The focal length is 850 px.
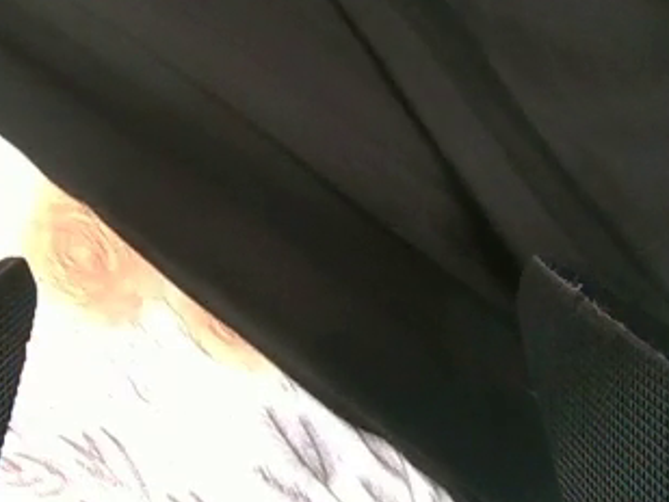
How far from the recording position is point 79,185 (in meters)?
0.20

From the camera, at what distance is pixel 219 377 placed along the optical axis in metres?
0.21

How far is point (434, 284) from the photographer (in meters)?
0.19

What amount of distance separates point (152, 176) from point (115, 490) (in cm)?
9.1

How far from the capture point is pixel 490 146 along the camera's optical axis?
178 mm

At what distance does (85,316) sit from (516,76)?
0.393ft

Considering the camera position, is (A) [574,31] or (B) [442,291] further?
(B) [442,291]

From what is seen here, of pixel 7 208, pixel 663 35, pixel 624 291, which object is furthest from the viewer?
pixel 7 208

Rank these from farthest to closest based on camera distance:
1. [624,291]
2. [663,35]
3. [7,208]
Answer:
[7,208] → [624,291] → [663,35]

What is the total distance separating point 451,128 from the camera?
178 millimetres

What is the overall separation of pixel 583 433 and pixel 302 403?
99 millimetres

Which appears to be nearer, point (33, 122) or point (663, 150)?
point (663, 150)

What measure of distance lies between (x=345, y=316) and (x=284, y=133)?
0.148 feet

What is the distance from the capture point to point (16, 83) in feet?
0.63

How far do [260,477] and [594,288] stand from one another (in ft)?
0.39

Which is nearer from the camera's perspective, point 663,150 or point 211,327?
point 663,150

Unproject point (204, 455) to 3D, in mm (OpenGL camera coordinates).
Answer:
(-34, -52, -222)

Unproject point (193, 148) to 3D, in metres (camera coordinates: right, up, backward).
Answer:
(-0.032, 0.023, -0.190)

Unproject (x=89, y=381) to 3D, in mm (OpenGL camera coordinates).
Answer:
(-63, -34, -221)

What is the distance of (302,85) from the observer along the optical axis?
18.1 cm

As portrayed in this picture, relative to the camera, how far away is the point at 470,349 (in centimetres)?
19.7

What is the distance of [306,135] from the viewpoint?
0.18 metres

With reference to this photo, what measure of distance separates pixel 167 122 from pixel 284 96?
0.092 ft
